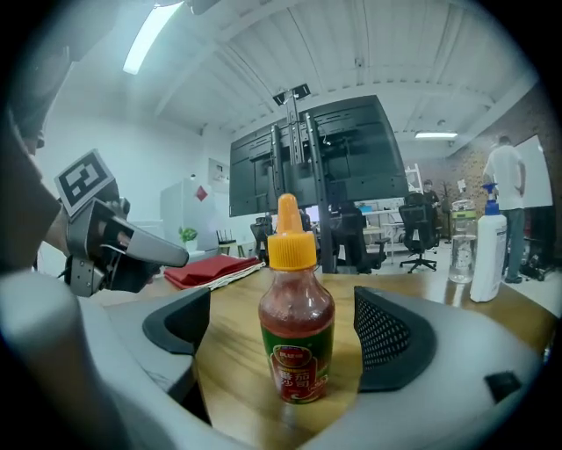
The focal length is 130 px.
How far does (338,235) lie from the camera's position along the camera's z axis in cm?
145.5

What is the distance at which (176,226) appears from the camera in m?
1.34

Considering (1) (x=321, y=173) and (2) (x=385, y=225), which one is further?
(2) (x=385, y=225)

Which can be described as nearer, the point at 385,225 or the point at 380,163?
the point at 380,163

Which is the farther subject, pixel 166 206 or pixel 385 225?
pixel 385 225

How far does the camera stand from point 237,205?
102.3 centimetres

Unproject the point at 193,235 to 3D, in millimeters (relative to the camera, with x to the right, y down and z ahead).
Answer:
(-739, 97, 1010)

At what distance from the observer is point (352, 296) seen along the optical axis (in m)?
0.25

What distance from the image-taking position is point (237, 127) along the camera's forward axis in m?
2.41

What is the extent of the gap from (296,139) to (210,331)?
0.90 meters

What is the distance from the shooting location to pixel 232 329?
0.611 feet

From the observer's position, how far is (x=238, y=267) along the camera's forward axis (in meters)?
0.47

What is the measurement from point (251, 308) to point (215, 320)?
77mm

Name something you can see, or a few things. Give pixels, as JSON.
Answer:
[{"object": "sauce bottle", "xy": [297, 325]}]

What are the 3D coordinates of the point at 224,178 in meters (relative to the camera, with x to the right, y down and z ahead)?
(-1.105, -0.886, 2.424)

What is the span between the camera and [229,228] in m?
2.45

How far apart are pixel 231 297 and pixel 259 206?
27.15 inches

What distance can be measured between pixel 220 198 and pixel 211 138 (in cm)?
124.2
